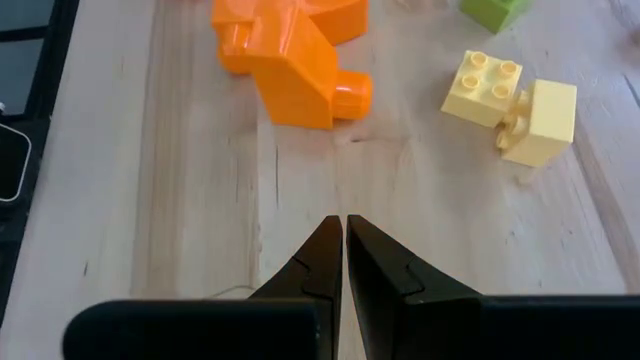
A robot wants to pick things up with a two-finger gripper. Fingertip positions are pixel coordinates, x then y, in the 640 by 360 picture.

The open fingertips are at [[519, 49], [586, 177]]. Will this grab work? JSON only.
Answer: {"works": false, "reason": "slips"}

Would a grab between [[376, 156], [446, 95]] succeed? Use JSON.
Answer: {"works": false, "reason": "finger_hits_object"}

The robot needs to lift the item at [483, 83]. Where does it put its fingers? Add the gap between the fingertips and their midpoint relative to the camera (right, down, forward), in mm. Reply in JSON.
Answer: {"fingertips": [[470, 138], [533, 77]], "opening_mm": 56, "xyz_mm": [104, -40, 182]}

